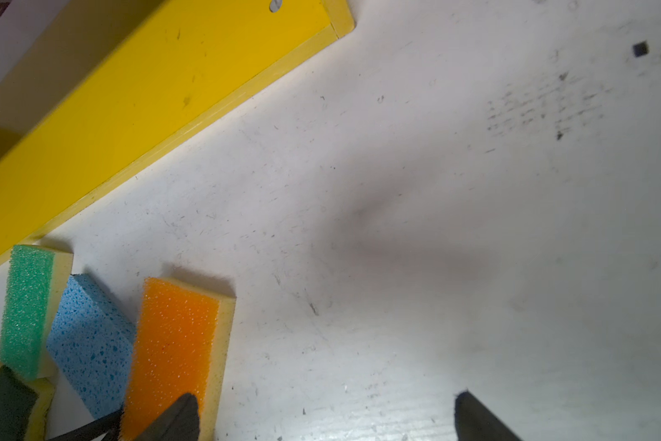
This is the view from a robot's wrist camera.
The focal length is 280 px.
Is the light blue sponge at pixel <90, 339> less than 0.51 m from the gripper's fingertips? -> Yes.
If the gripper were to line up with the green sponge at pixel <40, 268>, would it shift left or right? Answer in a sentence. -> The answer is left.
Fingertips to the orange sponge at pixel <184, 315>, what's the distance? Tell me briefly. -> Looks like 0.136 m.
how far till the fingertips are even with the green sponge at pixel <40, 268>
Tell me briefly. -> About 0.170 m.
